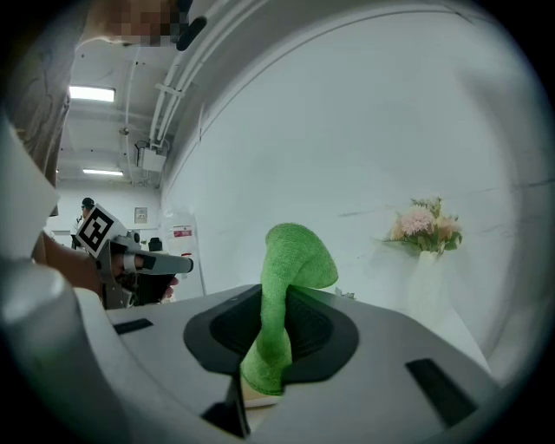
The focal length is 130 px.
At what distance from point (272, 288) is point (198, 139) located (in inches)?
73.25

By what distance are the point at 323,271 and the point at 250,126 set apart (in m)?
0.866

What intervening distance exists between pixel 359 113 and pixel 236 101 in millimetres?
994

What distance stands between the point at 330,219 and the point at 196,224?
4.157 feet

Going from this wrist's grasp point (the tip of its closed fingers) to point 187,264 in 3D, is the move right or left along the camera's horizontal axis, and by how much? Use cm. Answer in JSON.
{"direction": "left", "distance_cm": 13.7}

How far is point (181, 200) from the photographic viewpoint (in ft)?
5.508

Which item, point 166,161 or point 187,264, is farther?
point 166,161

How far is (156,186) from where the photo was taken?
3.834m

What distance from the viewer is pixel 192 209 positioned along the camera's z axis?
131.4 cm

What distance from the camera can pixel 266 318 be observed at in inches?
3.49

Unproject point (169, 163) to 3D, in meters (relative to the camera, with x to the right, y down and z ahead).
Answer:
(-2.781, -1.472, 2.701)

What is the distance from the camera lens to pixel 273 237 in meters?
0.107

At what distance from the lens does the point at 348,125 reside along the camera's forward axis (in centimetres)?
35.9

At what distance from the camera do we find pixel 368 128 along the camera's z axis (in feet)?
1.041

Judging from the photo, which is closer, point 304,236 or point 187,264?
point 304,236

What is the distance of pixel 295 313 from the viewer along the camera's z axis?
0.266 ft

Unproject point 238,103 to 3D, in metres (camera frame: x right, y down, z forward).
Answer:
(-0.291, -0.897, 0.795)

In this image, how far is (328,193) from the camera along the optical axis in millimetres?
414

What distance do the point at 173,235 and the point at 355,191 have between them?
4.599 feet

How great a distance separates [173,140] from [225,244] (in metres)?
3.298

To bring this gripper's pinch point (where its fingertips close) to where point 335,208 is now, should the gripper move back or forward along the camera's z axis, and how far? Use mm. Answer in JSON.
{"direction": "forward", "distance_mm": 294}

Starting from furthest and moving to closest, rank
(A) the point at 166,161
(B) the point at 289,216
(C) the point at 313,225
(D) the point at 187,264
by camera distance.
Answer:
1. (A) the point at 166,161
2. (B) the point at 289,216
3. (C) the point at 313,225
4. (D) the point at 187,264

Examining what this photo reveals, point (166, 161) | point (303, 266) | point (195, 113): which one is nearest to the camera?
point (303, 266)

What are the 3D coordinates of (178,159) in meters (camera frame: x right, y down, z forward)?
(-1.908, -1.183, 2.065)

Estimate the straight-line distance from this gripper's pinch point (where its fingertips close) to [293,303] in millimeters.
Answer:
31

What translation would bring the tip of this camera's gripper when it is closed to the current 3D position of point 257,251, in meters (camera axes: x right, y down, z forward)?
(-0.084, 0.097, 0.518)

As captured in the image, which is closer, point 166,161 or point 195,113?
point 195,113
